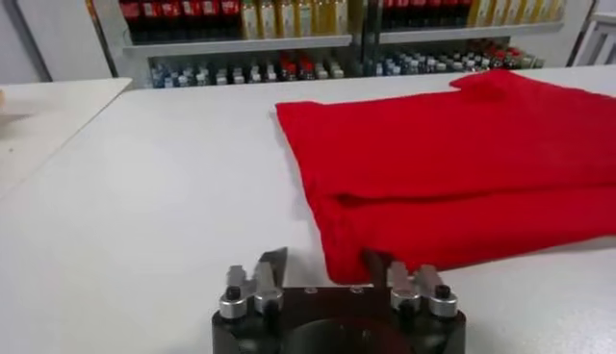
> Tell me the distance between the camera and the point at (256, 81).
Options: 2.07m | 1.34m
1.34m
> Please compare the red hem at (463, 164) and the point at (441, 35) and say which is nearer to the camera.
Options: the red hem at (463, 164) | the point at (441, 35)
the red hem at (463, 164)
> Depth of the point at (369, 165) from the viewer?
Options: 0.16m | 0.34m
0.34m
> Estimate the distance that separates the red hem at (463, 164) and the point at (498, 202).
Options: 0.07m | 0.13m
0.07m
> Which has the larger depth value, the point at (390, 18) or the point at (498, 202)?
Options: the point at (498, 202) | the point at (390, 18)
the point at (390, 18)
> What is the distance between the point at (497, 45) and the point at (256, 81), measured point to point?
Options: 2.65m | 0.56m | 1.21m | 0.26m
1.21m
